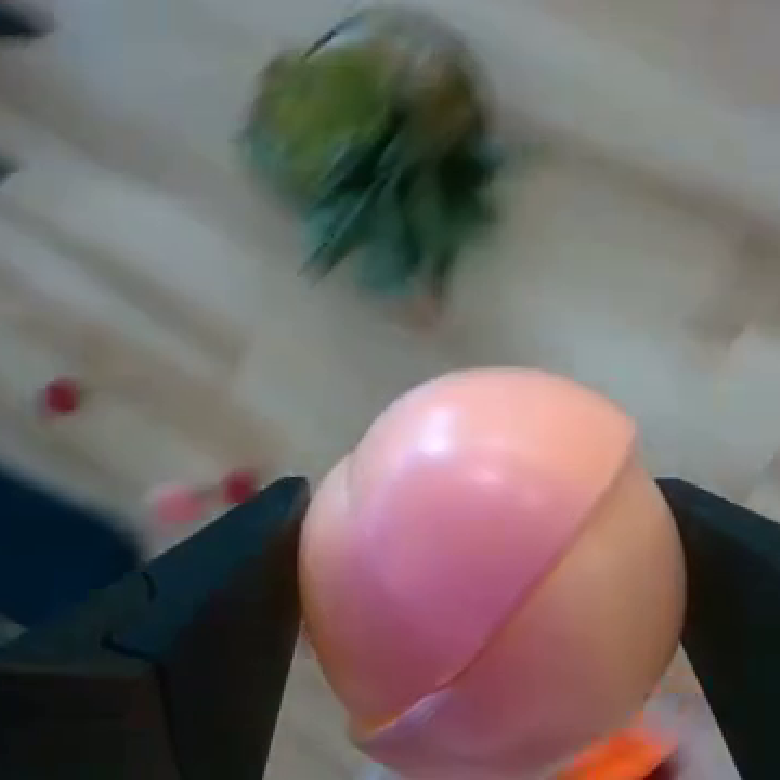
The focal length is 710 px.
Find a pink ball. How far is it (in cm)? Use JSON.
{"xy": [495, 570], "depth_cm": 8.2}
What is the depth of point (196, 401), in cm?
44.9
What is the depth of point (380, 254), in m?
0.34
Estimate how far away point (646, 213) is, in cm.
34.7
